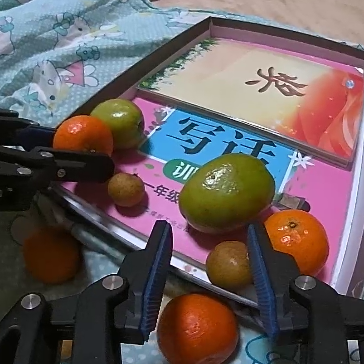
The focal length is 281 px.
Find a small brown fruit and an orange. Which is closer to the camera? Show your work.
Small brown fruit: pixel (126, 190), depth ≈ 16.5 cm
Orange: pixel (297, 241), depth ≈ 12.1 cm
Comparison: 12.1 < 16.5
Closer to the camera: orange
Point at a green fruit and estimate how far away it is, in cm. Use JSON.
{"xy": [227, 194], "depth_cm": 14.3}
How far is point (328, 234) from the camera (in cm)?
15.9
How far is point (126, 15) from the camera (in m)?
0.452
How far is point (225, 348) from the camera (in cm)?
10.2
